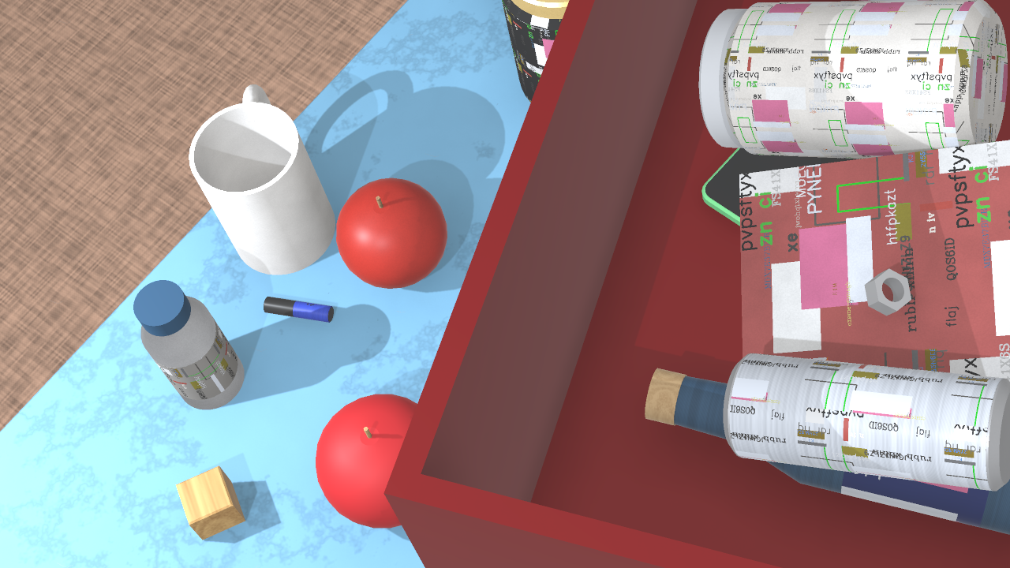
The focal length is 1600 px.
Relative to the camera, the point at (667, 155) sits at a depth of 1035 millimetres.
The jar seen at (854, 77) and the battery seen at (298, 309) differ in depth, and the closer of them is the jar.
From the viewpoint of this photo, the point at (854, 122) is 845 millimetres away.
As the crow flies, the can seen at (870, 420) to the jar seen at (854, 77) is 191 millimetres.
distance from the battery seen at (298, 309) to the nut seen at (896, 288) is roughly 384 millimetres
